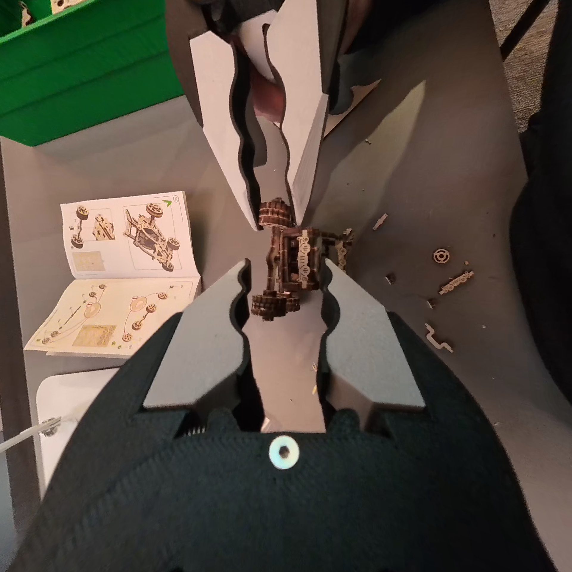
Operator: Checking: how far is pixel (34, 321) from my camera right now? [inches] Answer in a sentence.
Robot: It's roughly 11.9 in from the lens.
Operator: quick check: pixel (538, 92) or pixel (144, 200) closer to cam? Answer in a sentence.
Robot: Pixel (144, 200) is nearer the lens.
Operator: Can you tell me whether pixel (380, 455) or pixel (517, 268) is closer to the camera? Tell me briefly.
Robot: Going with pixel (380, 455).
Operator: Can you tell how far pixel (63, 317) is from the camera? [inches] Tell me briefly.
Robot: Around 10.1 in.
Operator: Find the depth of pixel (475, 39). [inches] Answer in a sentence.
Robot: The depth is 8.4 in.
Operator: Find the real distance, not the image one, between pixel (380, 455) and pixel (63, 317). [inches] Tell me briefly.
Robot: Estimated: 13.0 in.
